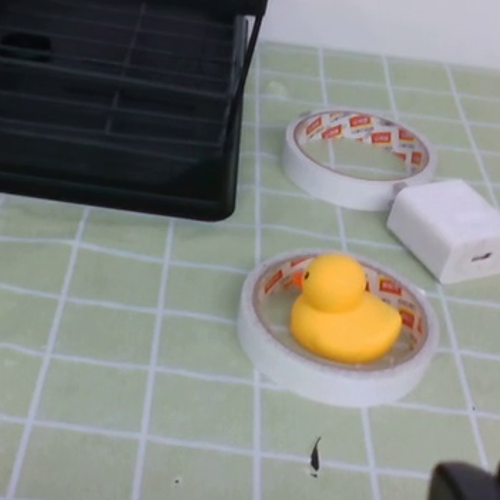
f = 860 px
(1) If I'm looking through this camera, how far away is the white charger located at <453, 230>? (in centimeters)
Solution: 45.6 centimeters
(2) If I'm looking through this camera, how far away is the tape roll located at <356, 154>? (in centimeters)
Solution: 56.3 centimeters
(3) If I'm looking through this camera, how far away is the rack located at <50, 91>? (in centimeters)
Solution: 52.8 centimeters
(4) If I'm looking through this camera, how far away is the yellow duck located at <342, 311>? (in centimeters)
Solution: 40.6 centimeters
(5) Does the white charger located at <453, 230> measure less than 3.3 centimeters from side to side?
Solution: nope
